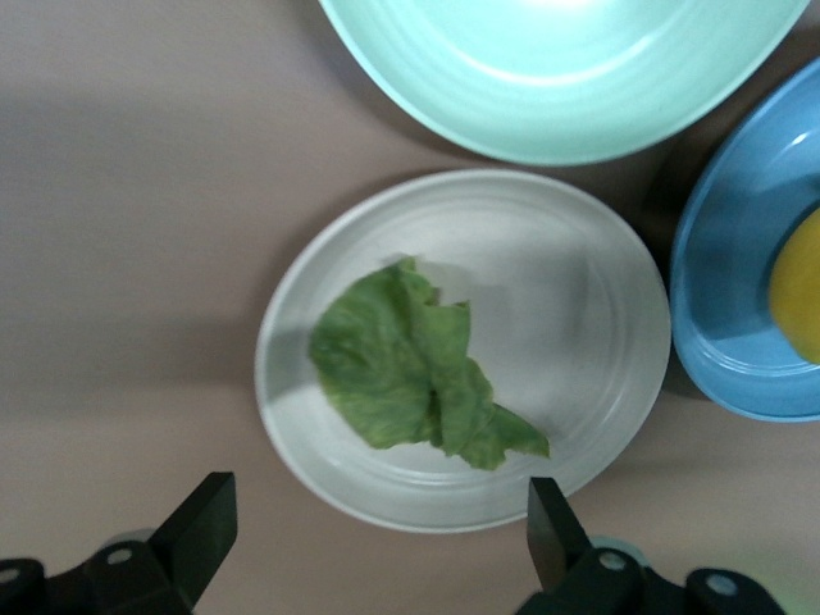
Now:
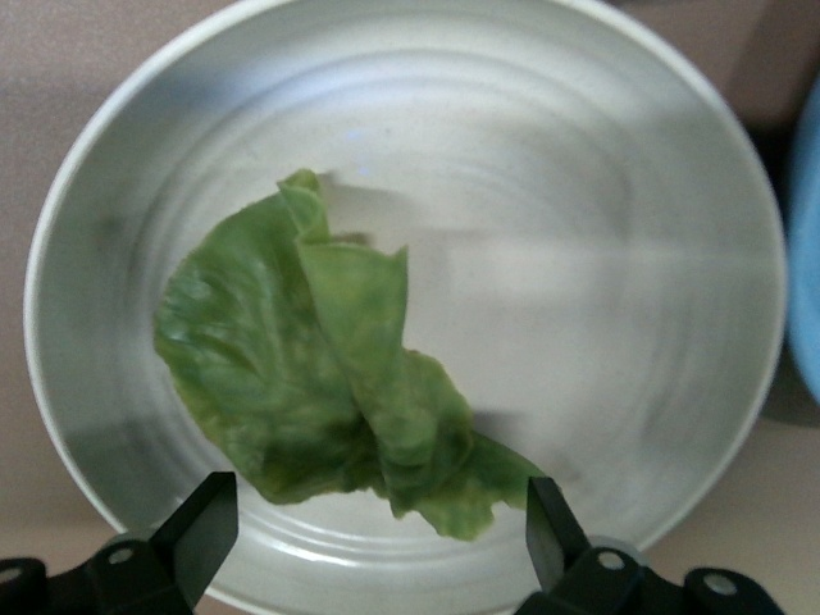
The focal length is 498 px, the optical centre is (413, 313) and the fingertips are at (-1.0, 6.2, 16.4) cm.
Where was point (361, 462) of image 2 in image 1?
[428, 422]
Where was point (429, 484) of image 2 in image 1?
[468, 436]
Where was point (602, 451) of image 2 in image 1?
[572, 415]
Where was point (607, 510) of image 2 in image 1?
[575, 451]
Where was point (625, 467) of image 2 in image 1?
[585, 424]
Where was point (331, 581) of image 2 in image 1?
[403, 500]
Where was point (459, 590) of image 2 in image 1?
[482, 505]
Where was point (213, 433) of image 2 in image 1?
[337, 405]
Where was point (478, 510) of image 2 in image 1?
[497, 452]
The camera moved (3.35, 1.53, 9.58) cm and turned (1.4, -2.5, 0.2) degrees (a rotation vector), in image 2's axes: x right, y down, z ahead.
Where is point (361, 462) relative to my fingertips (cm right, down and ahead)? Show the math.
Same point in image 1: (428, 422)
Lens distortion: small
Corrected for the turn = (428, 422) rotated by (-1.4, 2.5, -0.2) degrees = (450, 435)
Parallax in x = 450 - 361 = 89 px
Pixels from centre = 450 - 413 = 37 px
Depth = (focal length * move right - pixels from centre * move ahead) / parallax = (498 * 3.35 - 37 * 9.58) / 89 = (1668.3 - 354.46) / 89 = 1313.84 / 89 = 14.8 cm
Right of the camera = (x - centre x) * depth / focal length = (361 - 413) * 14.8 / 498 = -1.5 cm
Down from the camera = (y - centre y) * depth / focal length = (462 - 313) * 14.8 / 498 = 4.4 cm
Offset = (right, down, depth) - fingertips = (-1.5, 4.4, 14.8) - (-1.0, 6.2, 16.4) = (-0.5, -1.8, -1.6) cm
Is that point where the fingertips would close? no
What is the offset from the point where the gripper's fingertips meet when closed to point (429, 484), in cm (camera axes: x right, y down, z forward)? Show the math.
Same point in image 1: (468, 436)
Lens distortion: small
Corrected for the turn = (468, 436) rotated by (-1.4, 2.5, -0.2) degrees = (491, 450)
Parallax in x = 491 - 429 = 62 px
Pixels from centre = 491 - 413 = 78 px
Depth = (focal length * move right - pixels from centre * move ahead) / parallax = (498 * 3.35 - 78 * 9.58) / 62 = (1668.3 - 747.24) / 62 = 921.06 / 62 = 14.9 cm
Right of the camera = (x - centre x) * depth / focal length = (429 - 413) * 14.9 / 498 = 0.5 cm
Down from the camera = (y - centre y) * depth / focal length = (484 - 313) * 14.9 / 498 = 5.1 cm
Offset = (right, down, depth) - fingertips = (0.5, 5.1, 14.9) - (-1.0, 6.2, 16.4) = (1.5, -1.1, -1.5) cm
Is that point where the fingertips would close? maybe
